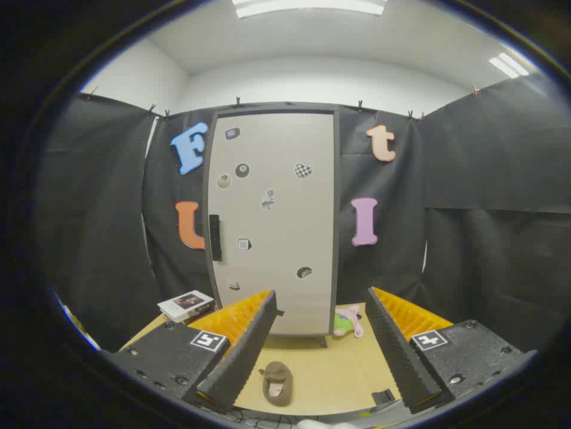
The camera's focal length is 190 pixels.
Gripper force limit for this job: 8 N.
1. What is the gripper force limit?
The gripper force limit is 8 N.
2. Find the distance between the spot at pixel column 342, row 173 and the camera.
1066 millimeters
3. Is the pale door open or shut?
The pale door is shut.
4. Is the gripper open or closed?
The gripper is open.
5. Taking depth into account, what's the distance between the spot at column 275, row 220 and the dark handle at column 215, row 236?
188 millimeters
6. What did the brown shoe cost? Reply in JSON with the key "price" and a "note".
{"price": null, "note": "The price can't be told from the photo."}
